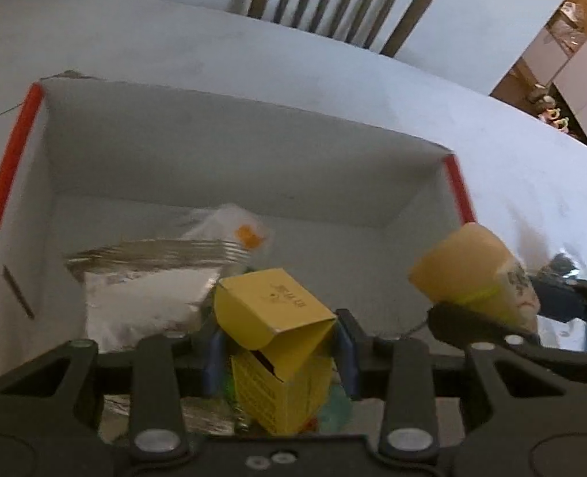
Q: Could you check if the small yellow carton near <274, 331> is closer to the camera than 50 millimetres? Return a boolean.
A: false
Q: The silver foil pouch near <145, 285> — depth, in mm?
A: roughly 193 millimetres
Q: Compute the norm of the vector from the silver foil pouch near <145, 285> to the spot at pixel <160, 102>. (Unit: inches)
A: roughly 4.3 inches
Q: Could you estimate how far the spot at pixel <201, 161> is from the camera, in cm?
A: roughly 27.7 centimetres
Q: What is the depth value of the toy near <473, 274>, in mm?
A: roughly 179 millimetres
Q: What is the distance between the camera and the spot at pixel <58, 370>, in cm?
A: roughly 8.2 centimetres
